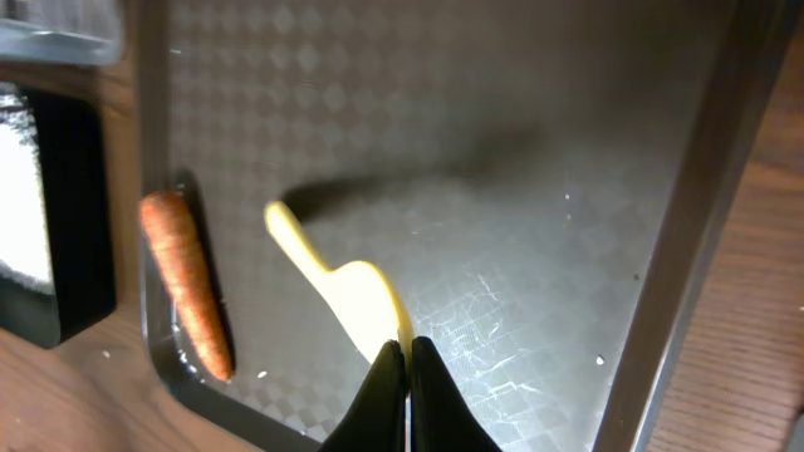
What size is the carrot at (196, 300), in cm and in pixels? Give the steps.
Physical span: about 12.7 cm
Endpoints: (155, 192), (226, 379)
Span in the image = sqrt((226 - 155)^2 + (379 - 192)^2) = 200 px
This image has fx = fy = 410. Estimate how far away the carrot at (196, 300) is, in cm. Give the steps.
Distance = focal length * physical span / span in the image = 410 * 12.7 / 200 = 26.0 cm
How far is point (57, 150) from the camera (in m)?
0.26
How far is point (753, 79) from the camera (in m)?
0.14
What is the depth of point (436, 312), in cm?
20.5
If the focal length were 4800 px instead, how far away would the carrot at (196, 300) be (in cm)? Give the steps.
Distance = focal length * physical span / span in the image = 4800 * 12.7 / 200 = 304.8 cm
